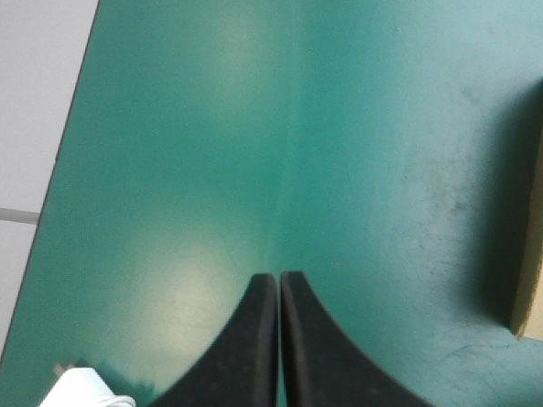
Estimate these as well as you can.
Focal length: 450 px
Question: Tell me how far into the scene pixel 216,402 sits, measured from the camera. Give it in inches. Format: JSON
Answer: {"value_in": 2.6}

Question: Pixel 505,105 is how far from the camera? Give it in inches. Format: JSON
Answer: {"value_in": 12.0}

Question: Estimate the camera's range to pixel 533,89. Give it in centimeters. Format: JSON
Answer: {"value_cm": 30.3}

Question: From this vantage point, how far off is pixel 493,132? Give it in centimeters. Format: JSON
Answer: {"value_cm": 30.5}

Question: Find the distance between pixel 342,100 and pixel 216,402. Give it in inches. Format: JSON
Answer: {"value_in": 11.6}

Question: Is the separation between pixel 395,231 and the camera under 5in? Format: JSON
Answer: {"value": false}

